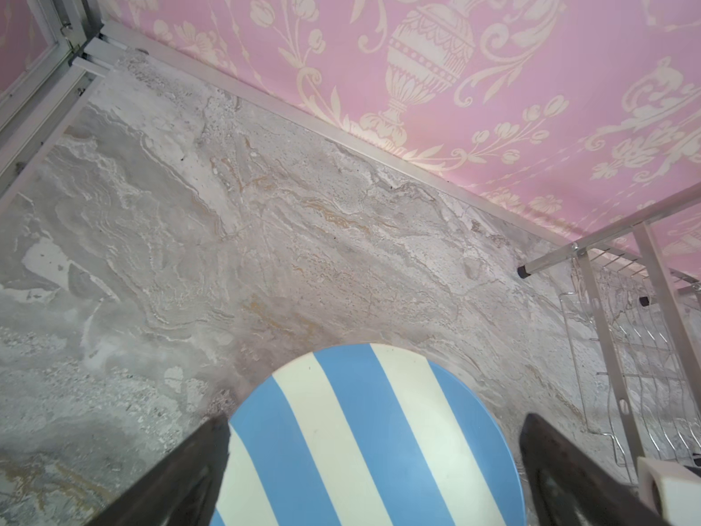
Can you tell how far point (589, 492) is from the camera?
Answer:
6.3 cm from the camera.
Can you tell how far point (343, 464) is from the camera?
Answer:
18.8 cm from the camera.
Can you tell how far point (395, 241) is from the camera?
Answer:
34.1 cm from the camera.
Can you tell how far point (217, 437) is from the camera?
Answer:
9.2 cm from the camera.
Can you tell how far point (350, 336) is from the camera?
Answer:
28.2 cm from the camera.
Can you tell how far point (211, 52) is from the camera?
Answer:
33.6 cm from the camera.
